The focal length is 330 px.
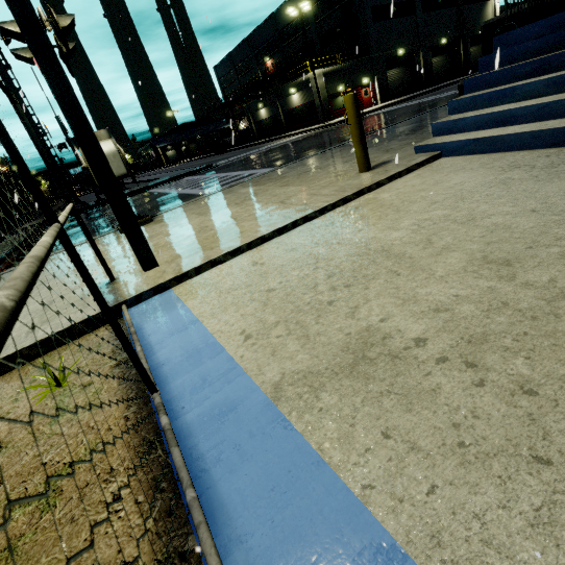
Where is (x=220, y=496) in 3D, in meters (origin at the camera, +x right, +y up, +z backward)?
(-0.23, -0.80, -1.31)

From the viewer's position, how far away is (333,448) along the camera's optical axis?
4.38 ft

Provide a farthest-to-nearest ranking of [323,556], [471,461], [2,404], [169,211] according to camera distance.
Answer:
[169,211] > [2,404] > [471,461] > [323,556]

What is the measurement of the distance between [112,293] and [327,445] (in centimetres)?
304

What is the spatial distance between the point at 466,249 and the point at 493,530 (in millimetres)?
1838

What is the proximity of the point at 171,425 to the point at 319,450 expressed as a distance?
749 millimetres

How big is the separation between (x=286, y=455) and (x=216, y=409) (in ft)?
1.63

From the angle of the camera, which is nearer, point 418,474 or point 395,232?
point 418,474

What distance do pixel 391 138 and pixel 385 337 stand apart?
25.6 ft

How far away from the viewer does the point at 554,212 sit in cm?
246

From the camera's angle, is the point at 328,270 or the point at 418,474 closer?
the point at 418,474

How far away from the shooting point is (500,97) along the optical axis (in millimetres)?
4892

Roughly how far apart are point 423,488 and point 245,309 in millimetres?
1718

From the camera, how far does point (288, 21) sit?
4201cm

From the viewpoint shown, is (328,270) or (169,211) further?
(169,211)

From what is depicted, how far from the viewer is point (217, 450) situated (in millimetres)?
1501

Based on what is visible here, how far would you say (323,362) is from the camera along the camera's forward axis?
5.86ft

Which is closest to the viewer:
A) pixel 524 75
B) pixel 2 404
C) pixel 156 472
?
pixel 156 472

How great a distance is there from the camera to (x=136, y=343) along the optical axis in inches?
98.0

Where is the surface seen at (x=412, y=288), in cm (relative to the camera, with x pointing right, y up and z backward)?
(84, -3, -214)

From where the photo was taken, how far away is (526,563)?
881 millimetres

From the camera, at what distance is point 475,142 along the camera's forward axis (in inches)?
180

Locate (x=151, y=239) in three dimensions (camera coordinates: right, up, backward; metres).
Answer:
(-2.17, 0.73, -5.58)
